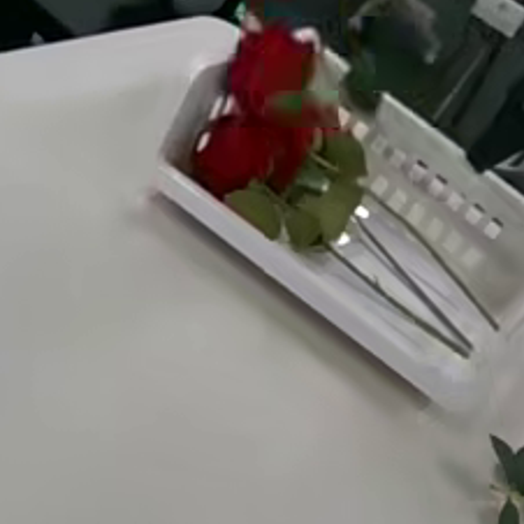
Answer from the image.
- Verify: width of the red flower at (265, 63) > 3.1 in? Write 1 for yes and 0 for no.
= 0
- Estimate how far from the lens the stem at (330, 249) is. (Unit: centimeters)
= 85.3
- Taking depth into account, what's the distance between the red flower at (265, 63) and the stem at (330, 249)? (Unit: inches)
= 7.0
